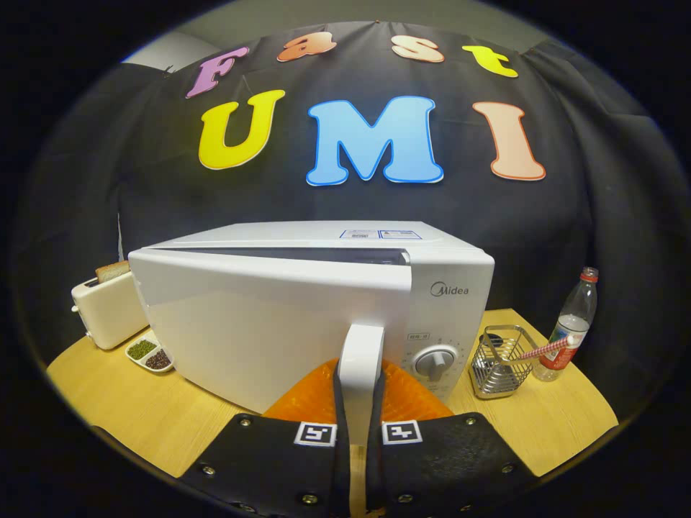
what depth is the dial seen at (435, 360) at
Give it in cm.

About 17.2 centimetres.

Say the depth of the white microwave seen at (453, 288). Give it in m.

Close to 0.157 metres.

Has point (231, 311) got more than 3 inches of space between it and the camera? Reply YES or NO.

YES

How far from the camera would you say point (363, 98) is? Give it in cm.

That's 48.7 centimetres.

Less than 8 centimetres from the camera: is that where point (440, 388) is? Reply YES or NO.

NO

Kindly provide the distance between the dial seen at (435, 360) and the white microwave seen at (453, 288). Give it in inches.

Estimated: 3.0 inches.

